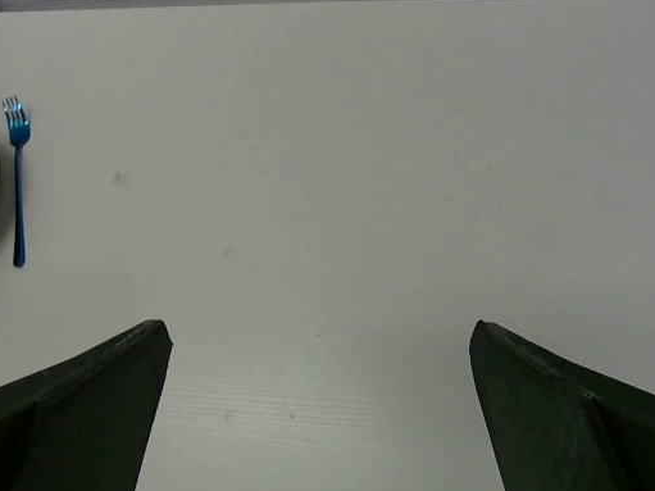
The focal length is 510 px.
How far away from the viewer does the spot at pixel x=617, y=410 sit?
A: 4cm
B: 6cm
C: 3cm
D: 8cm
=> D: 8cm
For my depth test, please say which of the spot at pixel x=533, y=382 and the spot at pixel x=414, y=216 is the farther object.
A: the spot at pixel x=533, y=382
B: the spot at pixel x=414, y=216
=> B: the spot at pixel x=414, y=216
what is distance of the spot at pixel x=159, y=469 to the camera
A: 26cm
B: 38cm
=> B: 38cm
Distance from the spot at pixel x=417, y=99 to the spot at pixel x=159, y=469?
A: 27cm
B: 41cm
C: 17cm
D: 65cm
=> B: 41cm
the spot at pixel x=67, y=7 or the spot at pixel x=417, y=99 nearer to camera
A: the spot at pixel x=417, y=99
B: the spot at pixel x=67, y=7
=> A: the spot at pixel x=417, y=99
